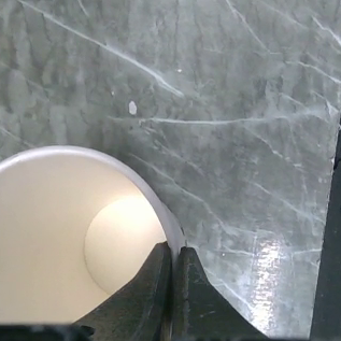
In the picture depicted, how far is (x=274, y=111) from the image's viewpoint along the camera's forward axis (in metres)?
0.272

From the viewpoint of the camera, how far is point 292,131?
0.271 metres

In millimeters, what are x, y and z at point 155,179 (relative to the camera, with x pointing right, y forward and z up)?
(-9, 271, -6)

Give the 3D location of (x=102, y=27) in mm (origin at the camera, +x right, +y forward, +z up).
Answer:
(-42, 276, 90)

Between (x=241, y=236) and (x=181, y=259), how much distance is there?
0.150 m

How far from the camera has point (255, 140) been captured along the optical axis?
272 millimetres

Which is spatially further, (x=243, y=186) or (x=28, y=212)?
(x=243, y=186)

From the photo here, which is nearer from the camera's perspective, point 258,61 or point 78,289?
point 78,289

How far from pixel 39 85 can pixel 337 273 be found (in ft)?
0.747

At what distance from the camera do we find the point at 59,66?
0.276 metres

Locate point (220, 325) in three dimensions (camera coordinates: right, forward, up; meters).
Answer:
(0.010, 0.078, -0.030)

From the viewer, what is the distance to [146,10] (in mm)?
276

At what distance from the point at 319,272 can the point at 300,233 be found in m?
0.029

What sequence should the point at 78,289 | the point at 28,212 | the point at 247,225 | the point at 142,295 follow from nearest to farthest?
the point at 142,295 → the point at 28,212 → the point at 78,289 → the point at 247,225

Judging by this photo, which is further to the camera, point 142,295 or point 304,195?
point 304,195

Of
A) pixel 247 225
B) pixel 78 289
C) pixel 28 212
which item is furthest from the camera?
pixel 247 225

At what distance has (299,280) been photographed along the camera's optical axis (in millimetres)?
267

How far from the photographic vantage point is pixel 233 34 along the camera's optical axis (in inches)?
10.81

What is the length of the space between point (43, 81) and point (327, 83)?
0.595 feet

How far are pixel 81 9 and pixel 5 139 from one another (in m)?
0.095

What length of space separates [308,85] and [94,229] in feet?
0.539

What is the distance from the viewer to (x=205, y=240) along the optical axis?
0.883ft

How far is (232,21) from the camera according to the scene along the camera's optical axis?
0.275m
